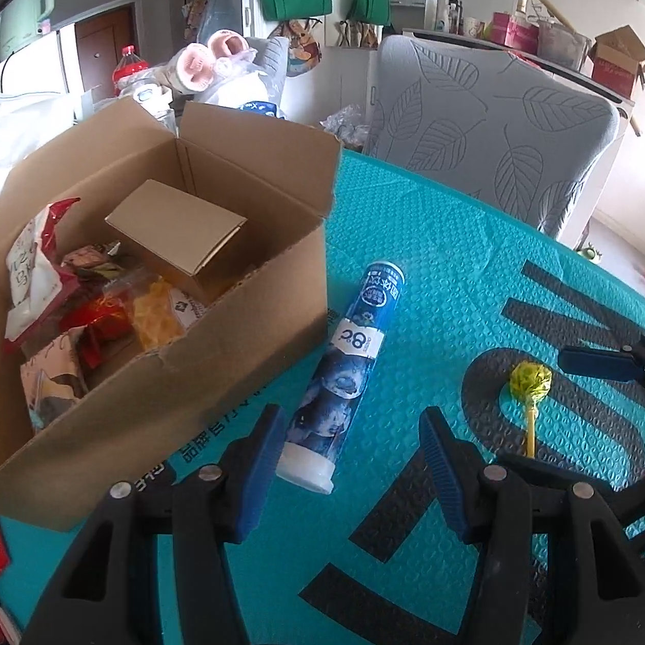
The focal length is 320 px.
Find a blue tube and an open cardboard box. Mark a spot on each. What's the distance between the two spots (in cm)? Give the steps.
Blue tube: pixel (350, 353), depth: about 16.1 cm
Open cardboard box: pixel (145, 394), depth: about 10.1 cm
Gap in the image plane: about 8.0 cm
Depth gap = 16.1 - 10.1 = 6.0 cm
Distance = sqrt(gap in the image plane^2 + depth gap^2) = sqrt(8.0^2 + 6.0^2) = 10.0 cm
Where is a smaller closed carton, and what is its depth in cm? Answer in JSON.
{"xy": [181, 235], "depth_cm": 14.8}
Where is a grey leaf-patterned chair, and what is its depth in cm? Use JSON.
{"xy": [494, 132], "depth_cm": 40.2}
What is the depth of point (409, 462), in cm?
15.4
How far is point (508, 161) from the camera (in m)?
0.406
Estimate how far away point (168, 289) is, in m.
0.172
